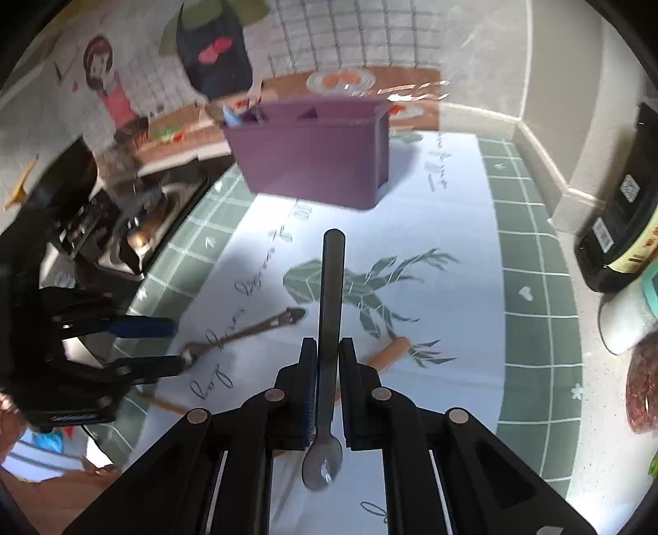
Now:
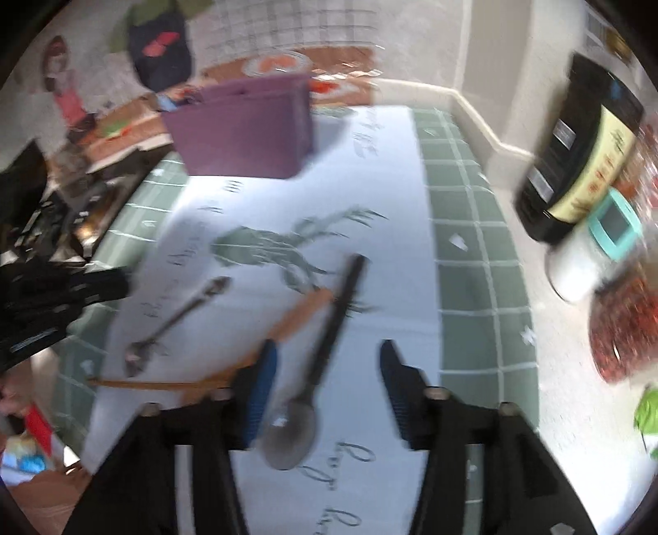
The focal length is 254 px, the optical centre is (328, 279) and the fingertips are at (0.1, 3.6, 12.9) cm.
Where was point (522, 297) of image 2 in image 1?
[577, 353]
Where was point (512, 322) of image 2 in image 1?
[565, 377]
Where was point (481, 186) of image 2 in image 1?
[548, 233]
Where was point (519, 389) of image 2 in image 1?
[562, 441]
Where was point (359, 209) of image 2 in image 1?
[435, 251]
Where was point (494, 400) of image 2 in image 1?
[539, 451]
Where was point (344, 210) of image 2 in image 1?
[420, 251]
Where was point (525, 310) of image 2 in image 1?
[578, 366]
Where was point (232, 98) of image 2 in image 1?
[307, 121]
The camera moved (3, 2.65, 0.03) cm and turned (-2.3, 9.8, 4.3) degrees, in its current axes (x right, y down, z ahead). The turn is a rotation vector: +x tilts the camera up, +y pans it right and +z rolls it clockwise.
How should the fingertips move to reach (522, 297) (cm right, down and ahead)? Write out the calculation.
Same point in image 1: (577, 353)
Lens distortion: too large to triangulate
Estimated depth ≈ 16.3 cm
Right of the camera ≈ 16.0 cm
Down from the camera ≈ 1.4 cm
Offset = (right, down, depth) - fingertips = (16.0, 1.4, 16.3) - (0.1, 3.6, 12.9) = (15.9, -2.2, 3.4) cm
Between the fingers? no
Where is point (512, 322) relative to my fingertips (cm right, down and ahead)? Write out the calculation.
Same point in image 1: (565, 377)
Lens distortion: too large to triangulate
Estimated depth ≈ 15.6 cm
Right of the camera ≈ 14.2 cm
Down from the camera ≈ 3.3 cm
Offset = (right, down, depth) - fingertips = (14.2, 3.3, 15.6) - (0.1, 3.6, 12.9) = (14.1, -0.3, 2.7) cm
Between the fingers? no
